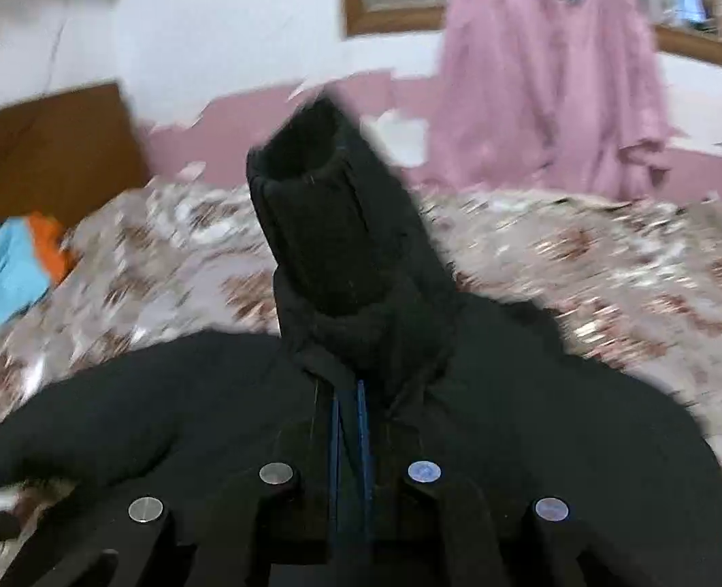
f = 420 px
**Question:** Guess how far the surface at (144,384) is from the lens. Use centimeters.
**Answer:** The surface at (144,384) sits about 37.1 cm away.

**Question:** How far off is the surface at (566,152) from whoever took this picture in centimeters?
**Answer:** Close to 95.5 cm.

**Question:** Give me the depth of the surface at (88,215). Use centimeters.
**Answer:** About 113.3 cm.

